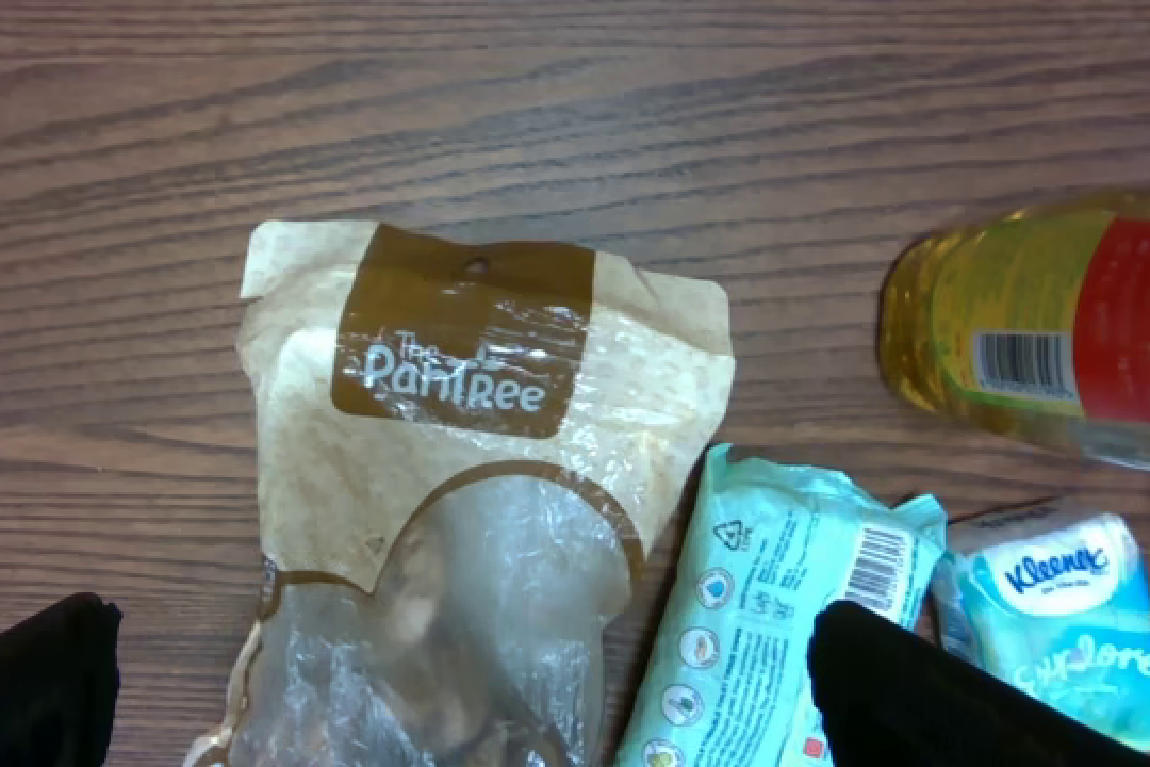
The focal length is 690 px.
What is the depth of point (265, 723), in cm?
18.9
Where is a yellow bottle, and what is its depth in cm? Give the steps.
Pixel: (1025, 312)
Endpoints: (1024, 209), (1024, 439)
Apparent size = 439 − 209 = 230 px
Real size ≈ 6.0 cm
Depth = focal length × real size / apparent size = 690 × 6.0 / 230 = 18.0 cm
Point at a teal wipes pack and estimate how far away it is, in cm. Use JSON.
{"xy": [797, 544], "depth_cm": 21.3}
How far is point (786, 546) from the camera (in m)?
0.212
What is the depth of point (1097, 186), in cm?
22.1
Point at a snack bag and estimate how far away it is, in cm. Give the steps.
Pixel: (490, 380)
Endpoints: (259, 490), (652, 537)
Apparent size = √((652 − 259)² + (537 − 490)²) = 396 px
Real size ≈ 11.9 cm
Depth = focal length × real size / apparent size = 690 × 11.9 / 396 = 20.7 cm
